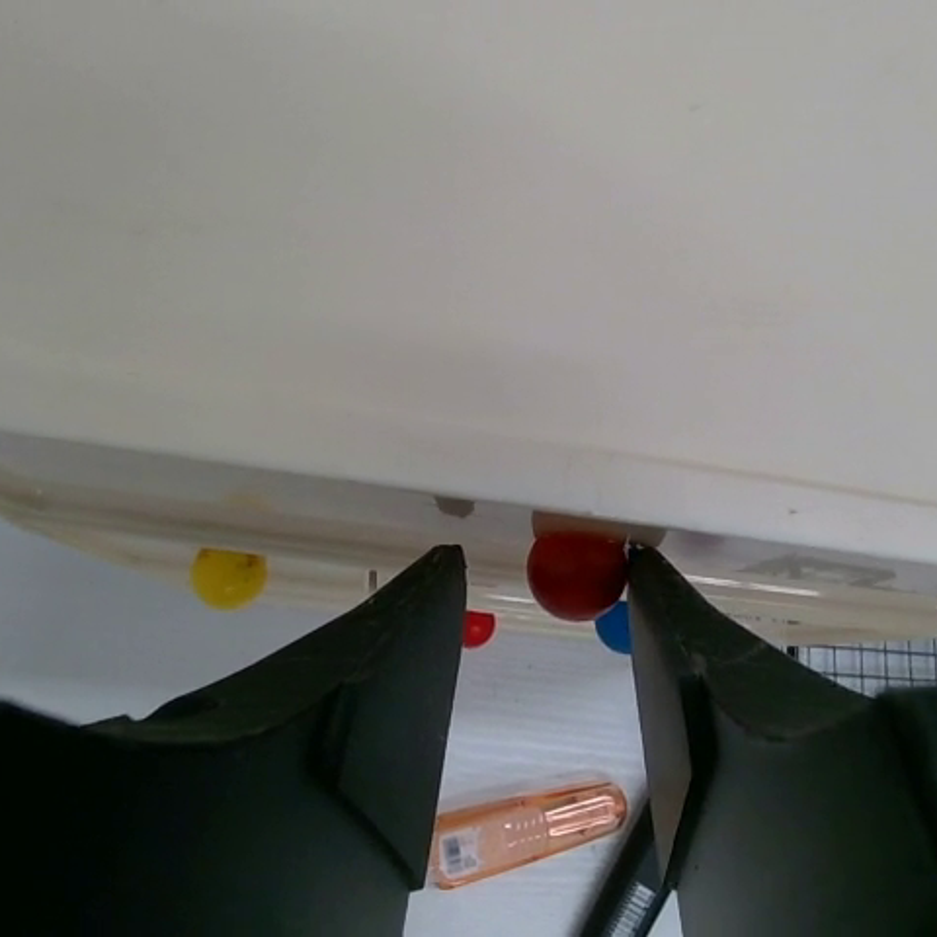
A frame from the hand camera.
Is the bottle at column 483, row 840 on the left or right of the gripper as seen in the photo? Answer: left
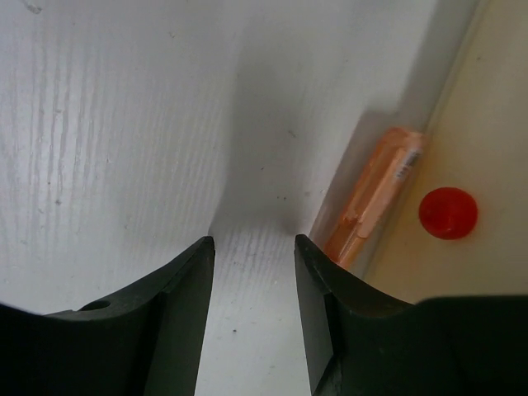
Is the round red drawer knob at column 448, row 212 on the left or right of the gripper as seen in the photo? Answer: right
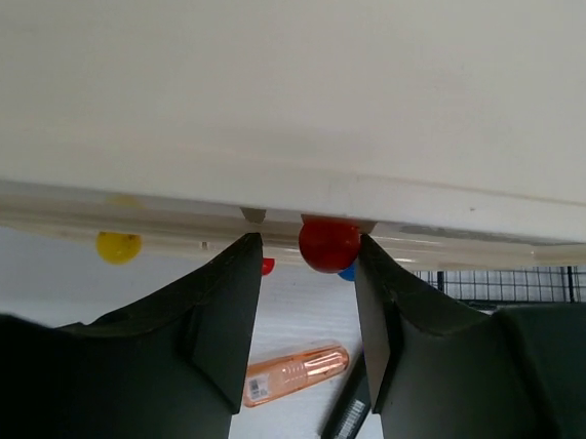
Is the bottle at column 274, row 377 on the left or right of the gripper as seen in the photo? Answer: left
